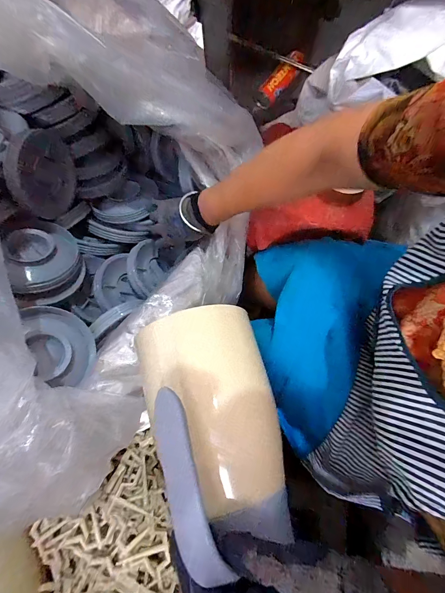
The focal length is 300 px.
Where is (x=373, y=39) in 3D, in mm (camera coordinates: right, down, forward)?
(249, -425, 466)

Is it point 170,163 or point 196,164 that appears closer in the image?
point 196,164

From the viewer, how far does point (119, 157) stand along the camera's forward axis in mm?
592

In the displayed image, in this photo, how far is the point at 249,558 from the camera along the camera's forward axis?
0.223 metres

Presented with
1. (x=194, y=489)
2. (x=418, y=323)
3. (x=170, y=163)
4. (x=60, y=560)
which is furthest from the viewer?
(x=170, y=163)

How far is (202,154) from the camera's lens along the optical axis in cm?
49.6

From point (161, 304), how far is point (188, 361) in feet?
0.648

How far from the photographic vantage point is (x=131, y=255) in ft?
1.971

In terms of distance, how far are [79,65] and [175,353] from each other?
0.373m

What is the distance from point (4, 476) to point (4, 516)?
3.8 cm

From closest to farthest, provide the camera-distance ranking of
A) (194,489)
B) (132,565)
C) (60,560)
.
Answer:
(194,489) → (132,565) → (60,560)

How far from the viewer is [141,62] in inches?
15.11

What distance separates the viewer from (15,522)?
0.303m

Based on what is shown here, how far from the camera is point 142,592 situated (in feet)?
1.302

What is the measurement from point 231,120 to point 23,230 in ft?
1.262

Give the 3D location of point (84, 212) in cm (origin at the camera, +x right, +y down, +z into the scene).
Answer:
(-25.8, -15.9, 55.6)

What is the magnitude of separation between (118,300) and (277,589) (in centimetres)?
47.7

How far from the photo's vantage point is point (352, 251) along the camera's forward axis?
1.375ft

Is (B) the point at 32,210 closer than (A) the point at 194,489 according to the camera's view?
No

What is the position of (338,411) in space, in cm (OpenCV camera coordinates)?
(15.2, 14.9, 38.9)

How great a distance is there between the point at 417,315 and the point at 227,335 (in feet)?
0.578

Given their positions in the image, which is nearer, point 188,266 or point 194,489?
point 194,489

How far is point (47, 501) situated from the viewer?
31.5 cm
